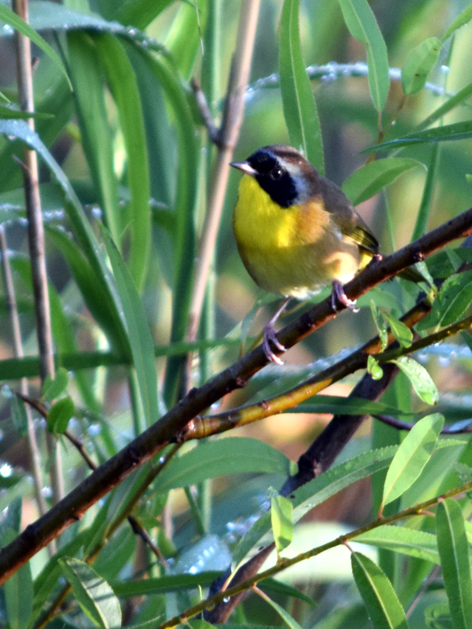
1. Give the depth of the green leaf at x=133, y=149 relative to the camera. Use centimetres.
approximately 43.4 centimetres
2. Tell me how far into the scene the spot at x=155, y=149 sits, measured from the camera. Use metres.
approximately 0.470 metres
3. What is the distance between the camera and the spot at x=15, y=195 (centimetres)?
approximately 42.3 centimetres
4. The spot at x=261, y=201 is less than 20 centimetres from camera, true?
no
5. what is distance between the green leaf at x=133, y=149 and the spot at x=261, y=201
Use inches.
approximately 3.4 inches
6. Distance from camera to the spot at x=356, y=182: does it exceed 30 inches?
no
